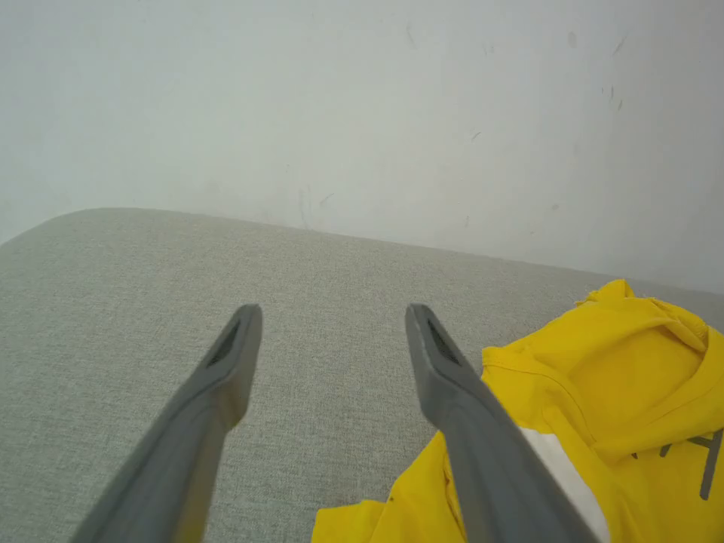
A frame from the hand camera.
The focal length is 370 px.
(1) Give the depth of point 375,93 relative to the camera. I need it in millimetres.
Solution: 493 mm
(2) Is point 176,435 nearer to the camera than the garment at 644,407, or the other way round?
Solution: Point 176,435
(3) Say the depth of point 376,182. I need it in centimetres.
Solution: 56.1 cm
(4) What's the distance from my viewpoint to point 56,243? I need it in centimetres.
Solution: 35.0 cm
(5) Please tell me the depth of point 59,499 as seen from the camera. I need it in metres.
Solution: 0.162 m
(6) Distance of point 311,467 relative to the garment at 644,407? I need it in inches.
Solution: 7.9 in
